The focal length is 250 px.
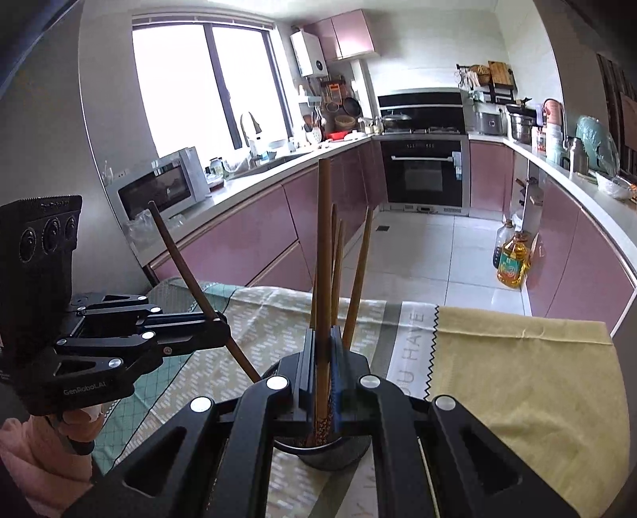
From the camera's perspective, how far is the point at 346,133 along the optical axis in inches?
83.67

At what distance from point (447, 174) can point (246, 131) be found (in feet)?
5.570

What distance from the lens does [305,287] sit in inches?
55.07

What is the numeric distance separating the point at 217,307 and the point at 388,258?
1.471 m

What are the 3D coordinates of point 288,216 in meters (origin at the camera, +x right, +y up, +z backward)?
(-0.155, 0.295, -1.188)

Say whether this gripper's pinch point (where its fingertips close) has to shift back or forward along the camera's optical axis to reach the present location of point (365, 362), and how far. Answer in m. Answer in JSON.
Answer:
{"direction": "back", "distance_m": 0.035}

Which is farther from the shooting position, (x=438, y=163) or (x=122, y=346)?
(x=438, y=163)

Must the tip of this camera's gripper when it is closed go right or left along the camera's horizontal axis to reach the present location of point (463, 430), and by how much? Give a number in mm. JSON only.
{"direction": "right", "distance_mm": 41}

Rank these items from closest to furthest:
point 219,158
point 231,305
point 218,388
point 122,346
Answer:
point 122,346 → point 218,388 → point 231,305 → point 219,158

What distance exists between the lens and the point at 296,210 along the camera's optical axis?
1232 millimetres

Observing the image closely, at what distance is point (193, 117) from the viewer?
47.51 inches

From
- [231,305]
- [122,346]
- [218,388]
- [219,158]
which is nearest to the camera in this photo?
[122,346]

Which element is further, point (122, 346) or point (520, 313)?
point (520, 313)

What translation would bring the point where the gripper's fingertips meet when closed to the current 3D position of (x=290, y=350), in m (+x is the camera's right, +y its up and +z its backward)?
(-0.041, -0.065, -0.192)

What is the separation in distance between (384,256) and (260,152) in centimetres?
118.6

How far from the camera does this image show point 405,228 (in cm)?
202.9

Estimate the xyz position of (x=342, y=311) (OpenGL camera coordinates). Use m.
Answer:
(0.031, -0.050, -0.341)

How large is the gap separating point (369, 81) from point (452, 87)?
36.11 inches

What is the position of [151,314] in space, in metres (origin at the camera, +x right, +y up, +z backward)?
(-0.112, -0.025, -0.133)

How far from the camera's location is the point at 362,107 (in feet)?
7.338

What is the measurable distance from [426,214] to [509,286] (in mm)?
1172

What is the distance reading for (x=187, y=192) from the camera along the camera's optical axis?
0.831 metres

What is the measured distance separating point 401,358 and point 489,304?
4.082 ft

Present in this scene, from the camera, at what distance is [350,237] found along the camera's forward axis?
186.3 centimetres

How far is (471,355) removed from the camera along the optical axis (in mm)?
241

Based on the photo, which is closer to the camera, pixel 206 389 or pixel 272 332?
pixel 206 389

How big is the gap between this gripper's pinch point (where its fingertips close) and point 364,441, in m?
0.131
